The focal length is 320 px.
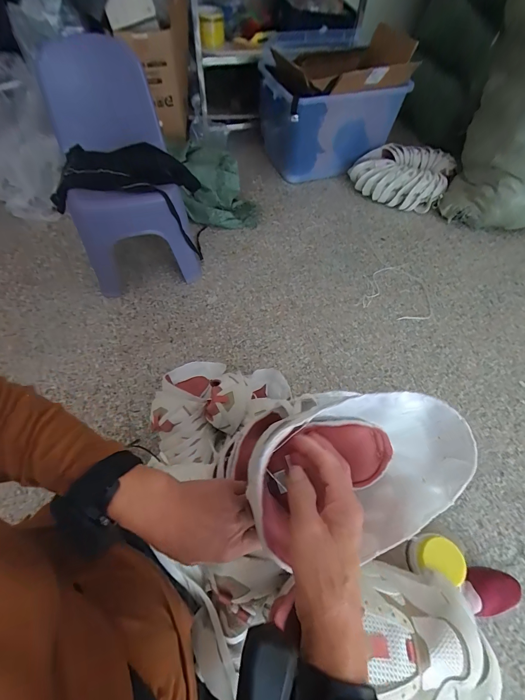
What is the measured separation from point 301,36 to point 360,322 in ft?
3.77

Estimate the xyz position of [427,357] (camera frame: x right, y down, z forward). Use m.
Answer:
(0.535, 0.024, 1.039)

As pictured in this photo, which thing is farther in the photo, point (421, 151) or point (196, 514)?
point (421, 151)

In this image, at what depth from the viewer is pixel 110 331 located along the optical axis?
1039mm

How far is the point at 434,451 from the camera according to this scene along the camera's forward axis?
30.7 centimetres

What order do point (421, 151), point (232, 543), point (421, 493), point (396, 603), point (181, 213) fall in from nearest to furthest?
1. point (421, 493)
2. point (232, 543)
3. point (396, 603)
4. point (181, 213)
5. point (421, 151)

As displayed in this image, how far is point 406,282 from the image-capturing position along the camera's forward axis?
1198 mm

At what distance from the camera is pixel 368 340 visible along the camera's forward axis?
1.06m

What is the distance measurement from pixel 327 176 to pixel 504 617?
1.60 metres

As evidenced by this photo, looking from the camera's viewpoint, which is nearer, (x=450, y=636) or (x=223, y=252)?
(x=450, y=636)

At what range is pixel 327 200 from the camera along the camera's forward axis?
140.8 cm

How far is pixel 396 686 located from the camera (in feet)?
0.99

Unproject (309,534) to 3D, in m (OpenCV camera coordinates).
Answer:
(0.035, 0.140, 0.242)

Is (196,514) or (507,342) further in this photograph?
(507,342)

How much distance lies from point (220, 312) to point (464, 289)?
0.90 meters

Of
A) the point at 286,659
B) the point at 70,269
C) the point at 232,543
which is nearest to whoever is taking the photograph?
the point at 286,659

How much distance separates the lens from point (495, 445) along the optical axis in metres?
0.89

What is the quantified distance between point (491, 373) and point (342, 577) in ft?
3.39

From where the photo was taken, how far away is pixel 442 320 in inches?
43.64

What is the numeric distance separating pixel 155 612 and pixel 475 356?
1102 mm

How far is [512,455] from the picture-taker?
34.56 inches

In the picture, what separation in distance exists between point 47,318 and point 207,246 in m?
0.61

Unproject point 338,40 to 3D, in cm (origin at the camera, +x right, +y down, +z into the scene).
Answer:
(31.5, -128.5, 132.8)
